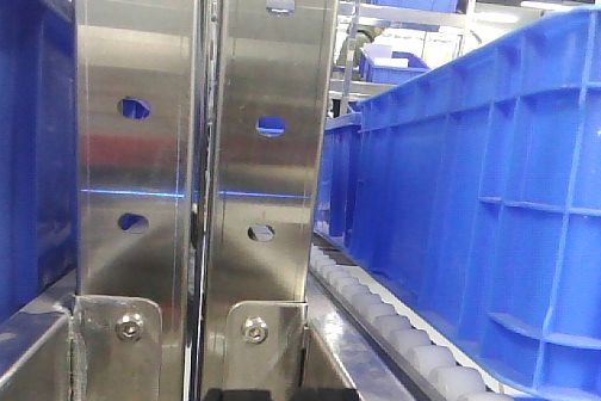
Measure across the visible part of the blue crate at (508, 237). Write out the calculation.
Physical size ≈ 16.3 cm
Edges: (508, 35), (508, 382)
Apparent size = 382 - 35 = 347 px
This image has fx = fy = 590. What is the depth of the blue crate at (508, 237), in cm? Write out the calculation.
Distance from the camera = focal length × physical size / apparent size = 590 × 16.3 / 347 = 27.7 cm
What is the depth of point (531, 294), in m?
0.257
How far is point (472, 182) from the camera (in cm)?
31.5
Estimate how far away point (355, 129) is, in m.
0.592
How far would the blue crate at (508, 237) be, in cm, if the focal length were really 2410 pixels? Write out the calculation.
Distance from the camera = focal length × physical size / apparent size = 2410 × 16.3 / 347 = 113.2 cm
